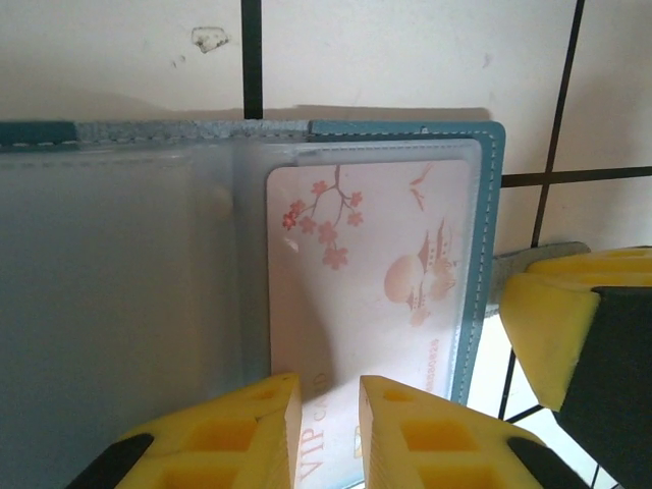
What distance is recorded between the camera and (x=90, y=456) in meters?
0.083

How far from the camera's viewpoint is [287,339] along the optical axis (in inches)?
3.69

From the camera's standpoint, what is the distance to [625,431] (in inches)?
3.53

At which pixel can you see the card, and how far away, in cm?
[377,275], 10.2 cm

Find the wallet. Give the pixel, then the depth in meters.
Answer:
(492, 204), 0.115 meters

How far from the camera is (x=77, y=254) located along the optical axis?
72mm

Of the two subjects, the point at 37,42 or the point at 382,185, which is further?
the point at 382,185

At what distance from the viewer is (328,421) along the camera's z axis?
107 millimetres

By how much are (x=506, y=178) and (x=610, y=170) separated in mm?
58

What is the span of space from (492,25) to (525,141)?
0.116 feet

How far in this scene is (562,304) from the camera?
0.101m

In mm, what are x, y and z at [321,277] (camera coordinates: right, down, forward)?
(-1, 7, 93)

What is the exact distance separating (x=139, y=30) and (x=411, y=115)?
6.1 cm

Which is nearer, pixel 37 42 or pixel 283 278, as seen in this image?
pixel 37 42

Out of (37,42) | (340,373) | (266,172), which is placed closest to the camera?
(37,42)

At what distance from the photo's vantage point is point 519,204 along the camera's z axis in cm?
12.8

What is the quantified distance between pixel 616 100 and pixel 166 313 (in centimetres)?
15.8

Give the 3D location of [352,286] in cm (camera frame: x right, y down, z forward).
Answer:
(0.7, 1.0, 9.9)

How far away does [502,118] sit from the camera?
0.114m
